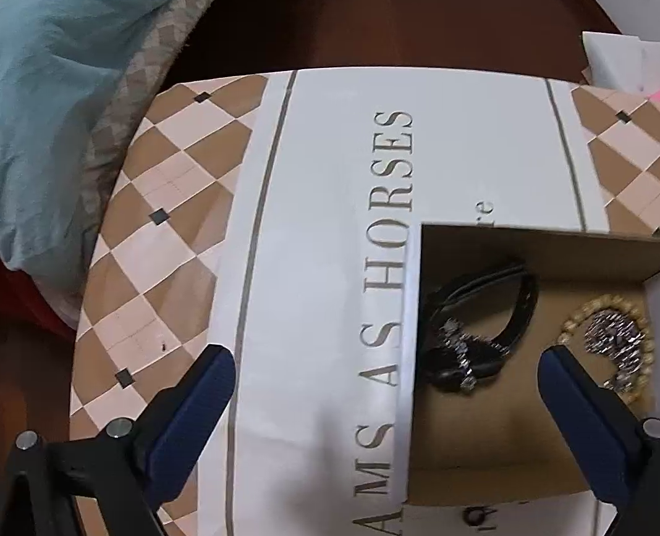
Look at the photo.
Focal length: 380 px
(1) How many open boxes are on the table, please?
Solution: One
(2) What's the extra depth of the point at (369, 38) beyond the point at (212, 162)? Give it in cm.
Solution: 67.6
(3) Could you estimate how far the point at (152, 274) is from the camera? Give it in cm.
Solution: 25.2
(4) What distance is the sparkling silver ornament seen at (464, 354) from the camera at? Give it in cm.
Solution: 18.0
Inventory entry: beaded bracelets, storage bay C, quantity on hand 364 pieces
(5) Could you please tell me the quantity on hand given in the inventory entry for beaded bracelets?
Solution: The quantity on hand is 364 pieces.
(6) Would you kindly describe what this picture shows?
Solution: A gripper reaches over a covered table where an open box holds a black band-like item and some beaded and silvery jewellery, with pale blue fabric off to the left.
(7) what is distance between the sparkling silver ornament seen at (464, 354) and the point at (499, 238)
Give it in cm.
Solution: 6.1
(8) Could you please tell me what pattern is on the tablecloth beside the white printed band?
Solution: Brown and pale pink diamonds
